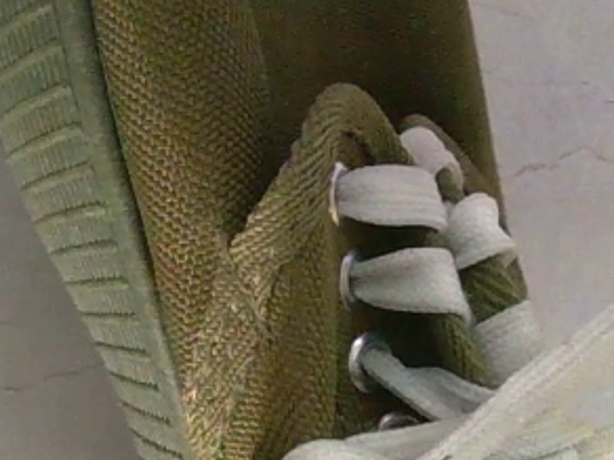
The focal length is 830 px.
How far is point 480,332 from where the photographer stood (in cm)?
11.1

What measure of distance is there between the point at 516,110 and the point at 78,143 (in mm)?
141

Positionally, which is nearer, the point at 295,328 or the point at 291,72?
the point at 295,328

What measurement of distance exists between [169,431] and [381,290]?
31 mm

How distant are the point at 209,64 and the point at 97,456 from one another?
0.086 metres

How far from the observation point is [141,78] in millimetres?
93

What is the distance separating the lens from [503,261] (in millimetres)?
119

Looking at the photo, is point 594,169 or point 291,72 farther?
point 594,169

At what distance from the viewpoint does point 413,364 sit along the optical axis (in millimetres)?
106

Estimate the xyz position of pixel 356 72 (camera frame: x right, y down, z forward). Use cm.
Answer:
(0.8, -2.5, 13.0)

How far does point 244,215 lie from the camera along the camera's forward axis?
0.312 ft

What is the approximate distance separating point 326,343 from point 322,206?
1.6 centimetres

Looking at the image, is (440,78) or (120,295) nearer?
(120,295)

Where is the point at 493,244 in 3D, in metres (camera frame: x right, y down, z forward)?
(0.026, 0.002, 0.118)

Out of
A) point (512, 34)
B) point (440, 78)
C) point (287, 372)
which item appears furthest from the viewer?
point (512, 34)

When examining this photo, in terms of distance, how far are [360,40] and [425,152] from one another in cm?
2.4

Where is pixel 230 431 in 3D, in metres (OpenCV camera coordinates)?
(-0.009, 0.023, 0.092)

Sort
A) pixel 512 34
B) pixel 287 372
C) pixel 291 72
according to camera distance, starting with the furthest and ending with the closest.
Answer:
1. pixel 512 34
2. pixel 291 72
3. pixel 287 372

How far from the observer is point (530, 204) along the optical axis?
0.699ft

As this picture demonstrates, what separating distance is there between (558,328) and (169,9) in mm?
154

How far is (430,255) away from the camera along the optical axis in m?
0.105

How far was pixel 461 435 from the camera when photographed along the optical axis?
8.5 cm

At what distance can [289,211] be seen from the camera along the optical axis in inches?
3.70
